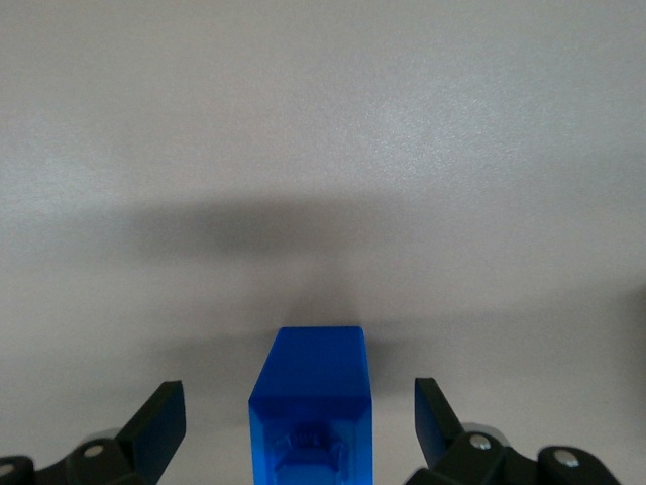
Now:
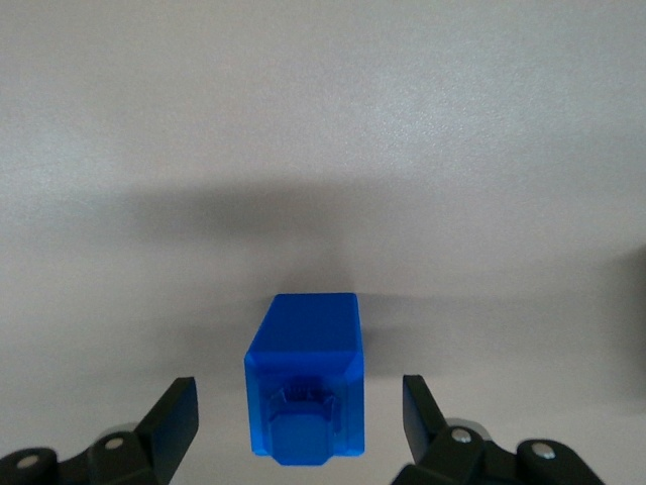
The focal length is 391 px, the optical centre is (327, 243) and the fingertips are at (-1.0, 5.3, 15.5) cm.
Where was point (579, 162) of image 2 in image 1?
[582, 184]
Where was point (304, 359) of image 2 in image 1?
[310, 403]
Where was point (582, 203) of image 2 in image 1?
[586, 228]
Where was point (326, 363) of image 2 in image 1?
[333, 407]
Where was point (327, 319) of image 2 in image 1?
[333, 356]
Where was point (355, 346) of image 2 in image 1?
[363, 388]
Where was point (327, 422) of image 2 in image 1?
[335, 473]
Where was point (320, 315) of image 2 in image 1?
[326, 352]
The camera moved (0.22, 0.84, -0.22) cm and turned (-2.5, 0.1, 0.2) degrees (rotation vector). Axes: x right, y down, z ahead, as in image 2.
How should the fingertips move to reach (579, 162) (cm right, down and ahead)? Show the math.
In image 1: (582, 184)
Lens distortion: small
With the camera's turn undone = (582, 184) rotated by (2.5, -0.1, -0.2) degrees = (583, 166)
Parallax in x = 583 - 579 = 4 px, too small to triangulate
Depth by eye ≈ 19.4 cm
Right of the camera ≈ 12.7 cm
Down from the camera ≈ -4.1 cm
From the fingertips = (right, down, depth) - fingertips = (12.7, -4.1, 19.4) - (-1.0, 5.3, 15.5) = (13.7, -9.4, 3.9) cm
Between the fingers? no
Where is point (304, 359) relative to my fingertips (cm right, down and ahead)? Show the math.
In image 1: (310, 403)
Lens distortion: small
With the camera's turn undone = (310, 403) rotated by (2.5, -0.1, -0.2) degrees = (310, 383)
Parallax in y = 383 - 359 = 24 px
Pixels from centre = 383 - 243 = 140 px
Depth = (focal length · move down - pixels from centre · move ahead) / parallax = (391 · 0.84 - 140 · (-0.22)) / 24 = (328.44 - (-30.8)) / 24 = 359.24 / 24 = 15.0 cm
Right of the camera = (x - centre x) · depth / focal length = (304 - 327) · 15.0 / 391 = -0.9 cm
Down from the camera = (y - centre y) · depth / focal length = (359 - 243) · 15.0 / 391 = 4.5 cm
From the fingertips = (right, down, depth) - fingertips = (-0.9, 4.5, 15.0) - (-1.0, 5.3, 15.5) = (0.1, -0.8, -0.5) cm
Between the fingers? yes
